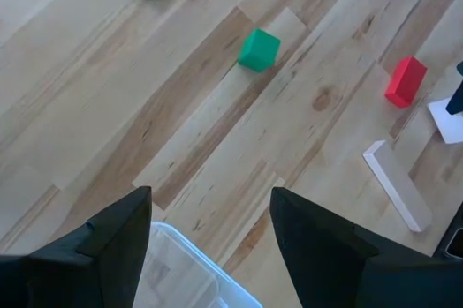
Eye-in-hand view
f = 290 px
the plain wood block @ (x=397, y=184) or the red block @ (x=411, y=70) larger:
the plain wood block
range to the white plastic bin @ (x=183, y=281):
29 centimeters
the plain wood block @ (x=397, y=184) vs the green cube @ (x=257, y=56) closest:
the green cube
